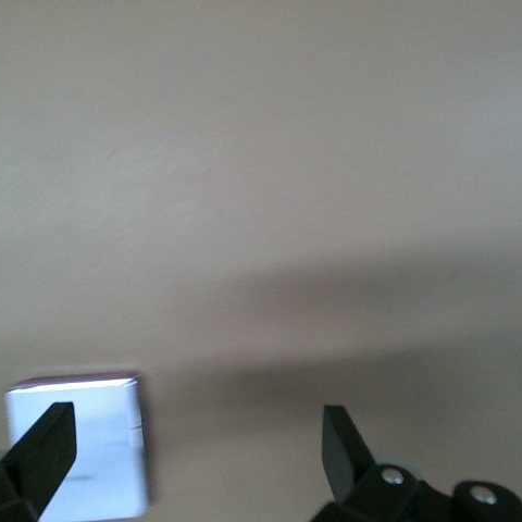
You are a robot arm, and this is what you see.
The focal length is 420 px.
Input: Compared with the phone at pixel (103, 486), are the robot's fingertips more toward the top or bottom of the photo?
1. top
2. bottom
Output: 1
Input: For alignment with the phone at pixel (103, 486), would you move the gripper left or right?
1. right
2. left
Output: 2
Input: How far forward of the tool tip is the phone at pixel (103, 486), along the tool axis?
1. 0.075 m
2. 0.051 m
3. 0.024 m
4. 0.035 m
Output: 1
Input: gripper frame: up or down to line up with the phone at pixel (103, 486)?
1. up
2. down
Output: 2
